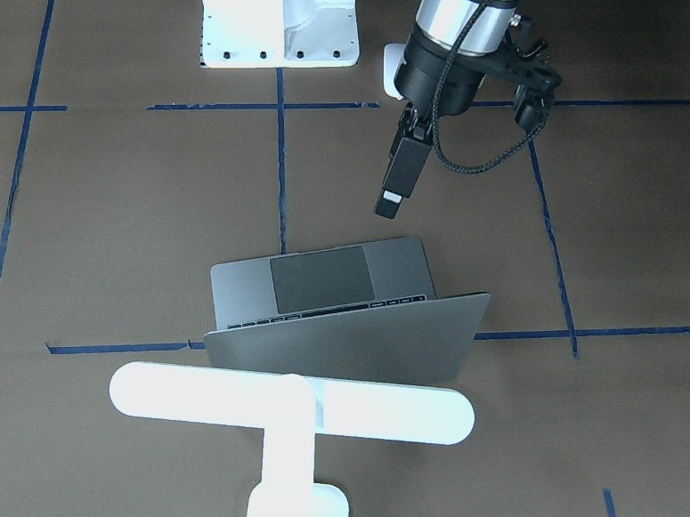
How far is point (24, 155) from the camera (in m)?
0.93
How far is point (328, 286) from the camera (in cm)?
85.8
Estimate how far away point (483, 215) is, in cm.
93.0
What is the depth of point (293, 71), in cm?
102.8
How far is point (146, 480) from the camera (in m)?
0.76
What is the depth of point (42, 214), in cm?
89.7
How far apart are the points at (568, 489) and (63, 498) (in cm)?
62.3
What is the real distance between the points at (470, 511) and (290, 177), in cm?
53.0
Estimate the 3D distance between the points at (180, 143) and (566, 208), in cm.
60.8
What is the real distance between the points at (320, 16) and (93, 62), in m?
0.39
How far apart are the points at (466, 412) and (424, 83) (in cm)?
27.6
